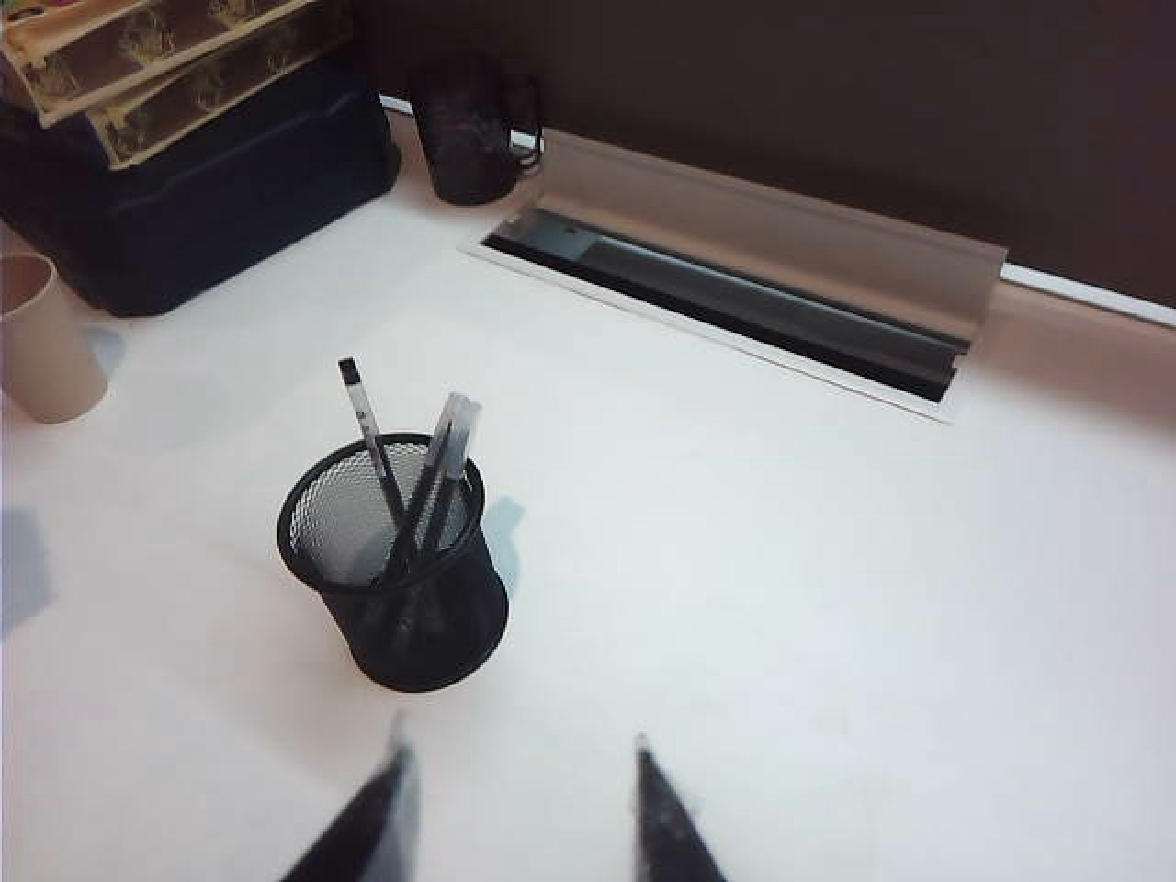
Question: Against the dark mug at (467, 109), is the beige cup at (50, 372) positioned right or left in this shot?
Answer: left

Question: Someone wants to drag the pen container at (423, 623) to the beige cup at (50, 372). Do they drag it right or left in the picture?
Answer: left

Question: Which is it for the dark mug at (467, 109) to reach the pen container at (423, 623): farther from the camera, or closer to it?
Answer: closer

Question: Is the dark mug at (467, 109) narrow enough to fit between fingers that open to 2 in?
Answer: No.

Question: For reaching the beige cup at (50, 372), does the pen container at (423, 623) go up or down in the picture?
Answer: up

Question: In the image, should the dark mug at (467, 109) move up or down to reach the beige cup at (50, 372)?
Answer: down

